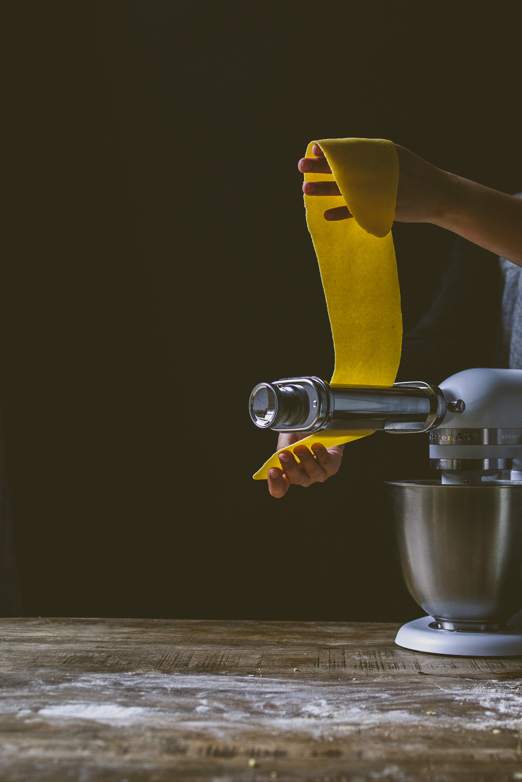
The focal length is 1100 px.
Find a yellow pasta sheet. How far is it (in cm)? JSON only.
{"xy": [356, 270], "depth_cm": 124.7}
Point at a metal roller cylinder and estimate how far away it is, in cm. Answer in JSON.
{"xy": [345, 406], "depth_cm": 117.0}
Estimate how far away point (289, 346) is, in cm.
177.1
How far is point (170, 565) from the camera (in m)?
1.780
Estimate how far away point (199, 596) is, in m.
1.787
